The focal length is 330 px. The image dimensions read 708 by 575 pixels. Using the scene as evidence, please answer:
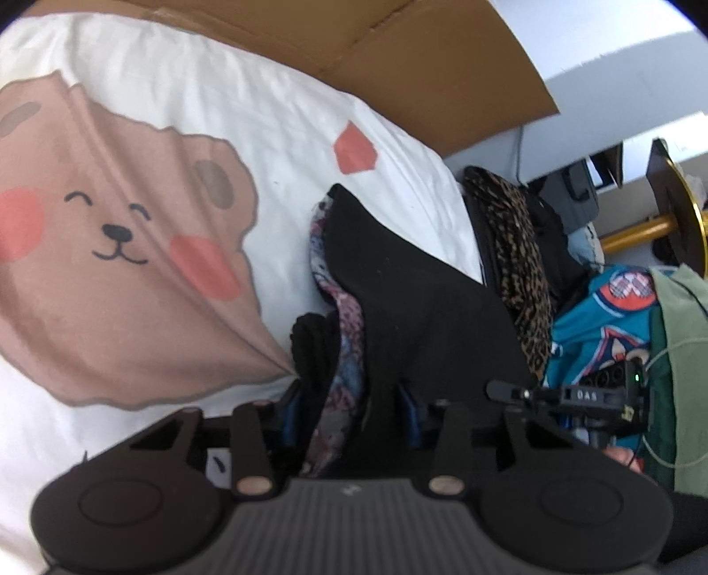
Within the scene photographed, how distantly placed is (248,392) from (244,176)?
13.5cm

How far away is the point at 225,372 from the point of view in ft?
0.507

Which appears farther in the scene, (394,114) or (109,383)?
(394,114)

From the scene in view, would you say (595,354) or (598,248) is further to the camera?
(598,248)

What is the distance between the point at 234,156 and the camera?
192mm

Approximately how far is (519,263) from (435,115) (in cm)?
22.2

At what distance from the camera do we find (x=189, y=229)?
0.519ft

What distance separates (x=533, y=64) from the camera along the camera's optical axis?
0.251 metres

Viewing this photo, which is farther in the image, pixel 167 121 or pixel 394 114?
pixel 394 114

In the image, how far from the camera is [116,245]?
12.5 cm

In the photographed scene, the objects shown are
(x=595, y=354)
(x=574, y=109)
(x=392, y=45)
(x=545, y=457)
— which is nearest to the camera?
(x=545, y=457)

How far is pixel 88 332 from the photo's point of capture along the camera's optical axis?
0.355 feet

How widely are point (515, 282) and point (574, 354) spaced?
29.9 centimetres

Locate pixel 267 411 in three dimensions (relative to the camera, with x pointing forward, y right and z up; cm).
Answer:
(9.7, -2.6, -3.2)

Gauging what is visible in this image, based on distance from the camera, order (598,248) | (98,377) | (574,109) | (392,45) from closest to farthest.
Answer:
(98,377) → (392,45) → (574,109) → (598,248)

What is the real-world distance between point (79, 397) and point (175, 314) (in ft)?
0.206

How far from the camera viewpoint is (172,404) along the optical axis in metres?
0.130

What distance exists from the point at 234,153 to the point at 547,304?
0.491m

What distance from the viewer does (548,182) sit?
71.4cm

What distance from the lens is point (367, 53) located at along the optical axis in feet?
0.887

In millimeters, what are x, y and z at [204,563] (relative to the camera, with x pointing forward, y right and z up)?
(37, -24, -42)

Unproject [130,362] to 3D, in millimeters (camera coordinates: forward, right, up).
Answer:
(120, -98, -24)

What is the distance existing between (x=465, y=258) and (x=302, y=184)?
0.802ft
